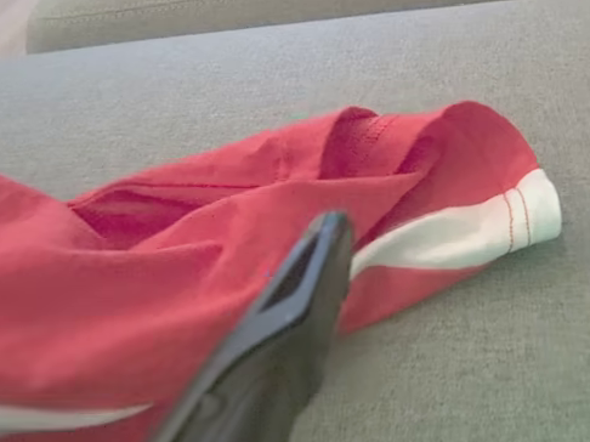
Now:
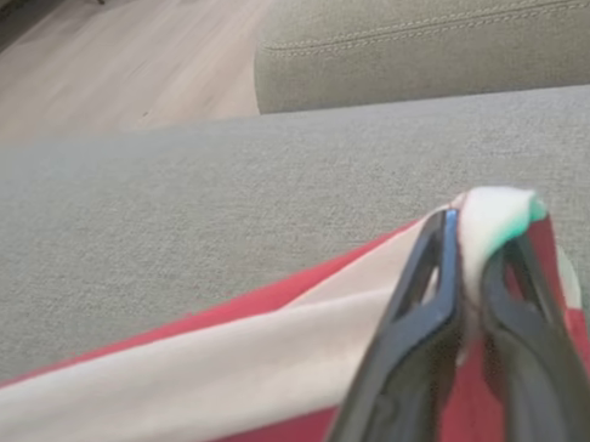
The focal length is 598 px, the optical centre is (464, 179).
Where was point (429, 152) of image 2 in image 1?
[178, 44]
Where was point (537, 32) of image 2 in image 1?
[271, 7]
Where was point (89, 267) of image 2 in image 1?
out of view
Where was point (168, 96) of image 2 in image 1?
out of view
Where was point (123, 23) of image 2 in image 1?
out of view
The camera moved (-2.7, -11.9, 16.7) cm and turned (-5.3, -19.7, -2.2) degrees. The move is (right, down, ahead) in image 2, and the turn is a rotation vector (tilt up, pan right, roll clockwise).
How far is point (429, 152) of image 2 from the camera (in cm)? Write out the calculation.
Same point in image 1: (178, 44)
Lens distortion: small
Without the rotation = (178, 44) rotated by (5.3, 19.7, 2.2) degrees = (405, -7)
Parallax in y = -7 - 152 = -159 px
Pixels from centre = -7 - 179 = -186 px
Depth = (focal length * move down - pixels from centre * move ahead) / parallax = (598 * (-11.9) - (-186) * 16.7) / (-159) = (-7116.2 - (-3106.2)) / (-159) = -4010 / (-159) = 25.2 cm
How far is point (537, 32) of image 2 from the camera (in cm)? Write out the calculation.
Same point in image 1: (271, 7)
Lens distortion: small
Without the rotation = (271, 7) rotated by (5.3, 19.7, 2.2) degrees = (488, -49)
Parallax in y = -49 - 32 = -81 px
Pixels from centre = -49 - 179 = -228 px
Depth = (focal length * move down - pixels from centre * move ahead) / parallax = (598 * (-11.9) - (-228) * 16.7) / (-81) = (-7116.2 - (-3807.6)) / (-81) = -3308.6 / (-81) = 40.8 cm
